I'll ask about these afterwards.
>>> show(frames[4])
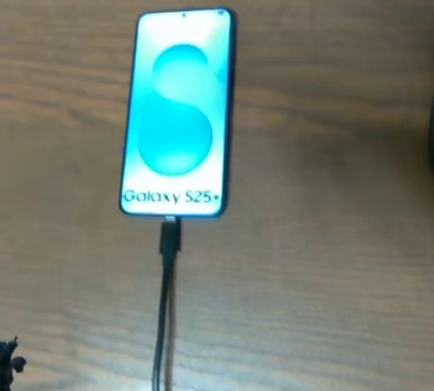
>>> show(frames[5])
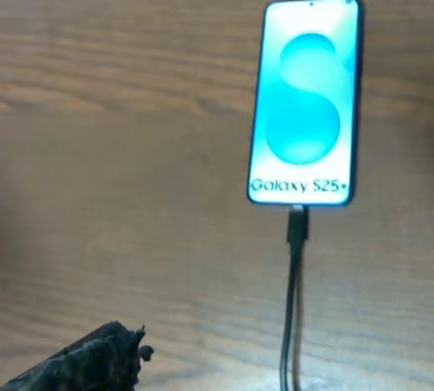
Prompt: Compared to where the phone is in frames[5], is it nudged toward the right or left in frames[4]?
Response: left

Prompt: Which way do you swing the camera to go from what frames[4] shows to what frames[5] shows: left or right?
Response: left

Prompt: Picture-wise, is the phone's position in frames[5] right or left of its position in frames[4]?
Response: right

